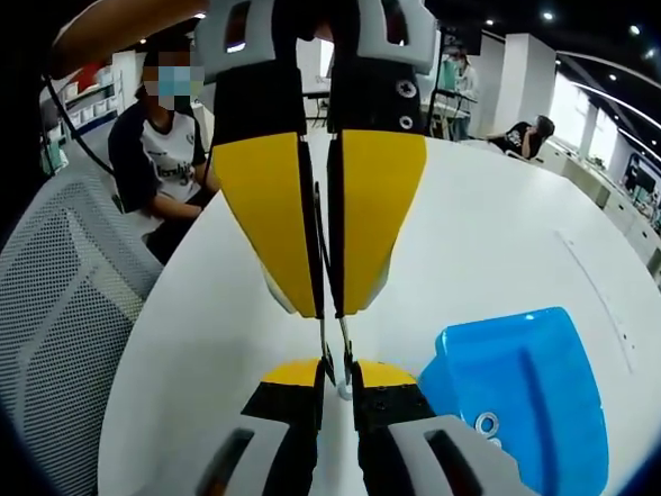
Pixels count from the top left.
What's the camera's distance to pixel x=246, y=350?
0.153 meters
Tell me by how much pixel x=197, y=111 is farther from the camera than pixel x=533, y=308.
2.202 meters
Estimate depth: pixel x=456, y=228.
0.268 meters
how far is pixel x=381, y=416 from pixel x=416, y=119 in real life
0.086 meters
camera to pixel x=416, y=119 distance pls
0.050 meters
